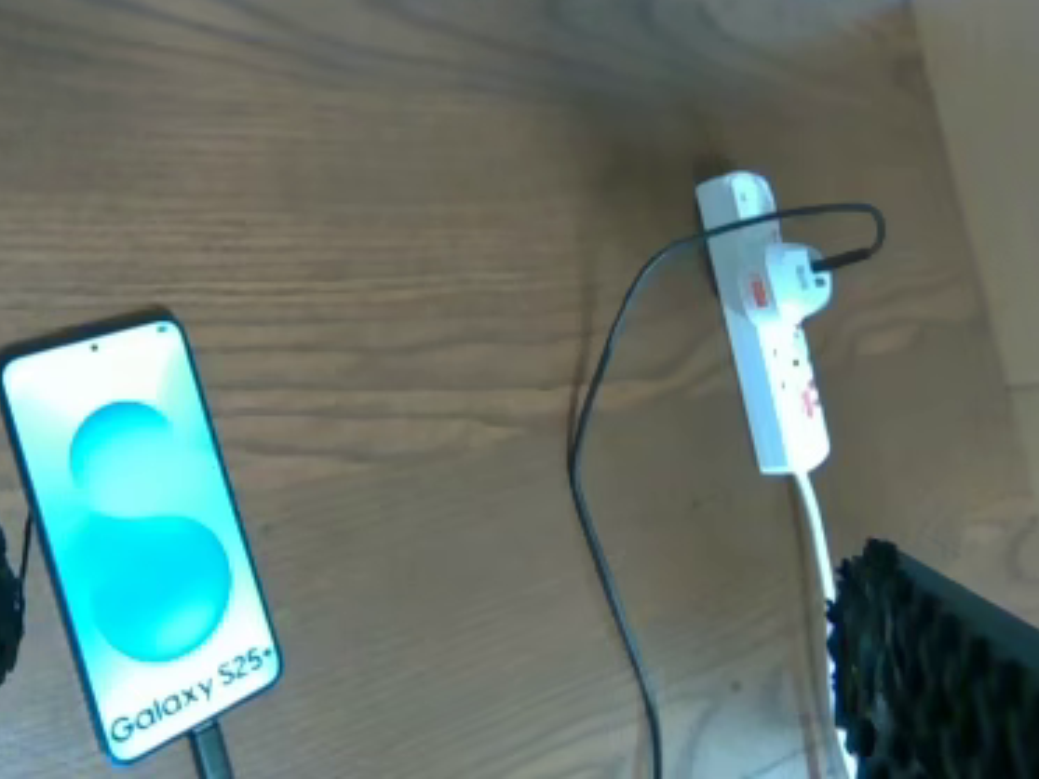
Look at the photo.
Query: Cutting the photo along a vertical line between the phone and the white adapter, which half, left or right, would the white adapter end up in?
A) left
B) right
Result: B) right
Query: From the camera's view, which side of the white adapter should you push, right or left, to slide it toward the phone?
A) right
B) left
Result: A) right
